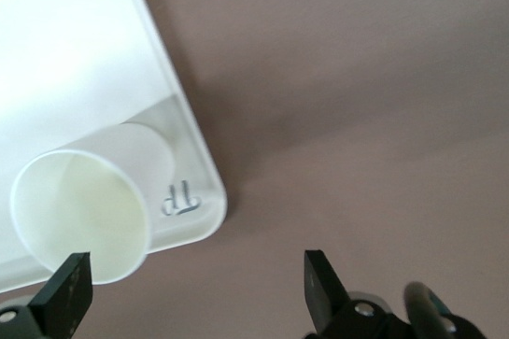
- What's the approach-axis offset to the tray at (23, 77) from the fingertips in inches?
- 3.9 in ahead.
- For alignment with the tray at (23, 77), would you move the gripper left or right?
- Left for the tray at (23, 77).
